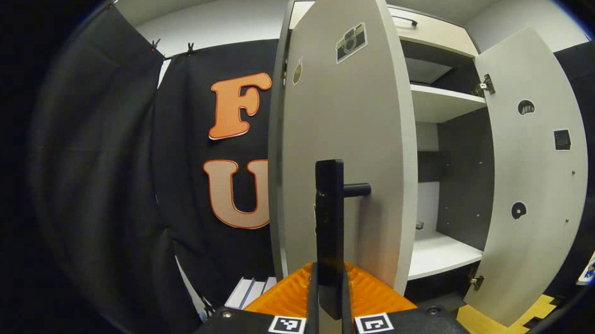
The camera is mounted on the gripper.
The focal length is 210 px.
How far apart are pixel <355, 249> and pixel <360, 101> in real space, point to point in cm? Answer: 13.0
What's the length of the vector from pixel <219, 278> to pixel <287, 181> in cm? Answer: 81.3
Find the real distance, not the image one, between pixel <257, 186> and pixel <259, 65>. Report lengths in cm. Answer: 57.7
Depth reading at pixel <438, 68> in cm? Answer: 42.9
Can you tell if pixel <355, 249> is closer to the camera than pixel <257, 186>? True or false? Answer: True.
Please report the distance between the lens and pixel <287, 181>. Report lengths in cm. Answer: 31.0
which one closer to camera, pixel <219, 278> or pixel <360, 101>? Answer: pixel <360, 101>
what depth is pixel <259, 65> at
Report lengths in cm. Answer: 77.2
